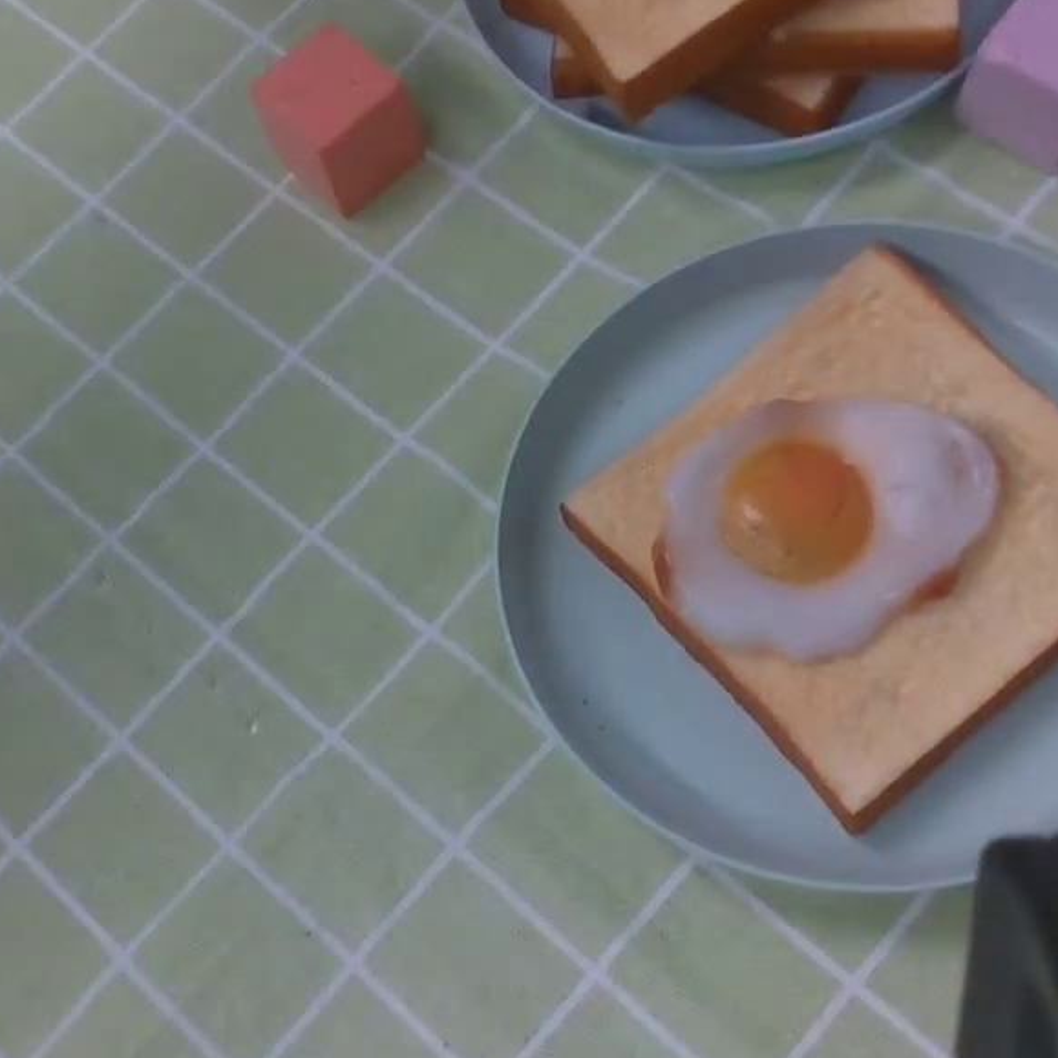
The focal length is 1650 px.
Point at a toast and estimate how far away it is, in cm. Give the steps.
Pixel: (868, 717)
Edge pixels: (709, 671), (1039, 391)
Size in the image = sqrt((1039 - 709)**2 + (671 - 391)**2) = 433 px
Actual size ~ 11.1 cm
Depth = focal length * actual size / size in the image = 1650 * 11.1 / 433 = 42.3 cm
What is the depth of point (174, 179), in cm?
56.3
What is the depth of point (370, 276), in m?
0.525
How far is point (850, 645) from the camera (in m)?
0.415
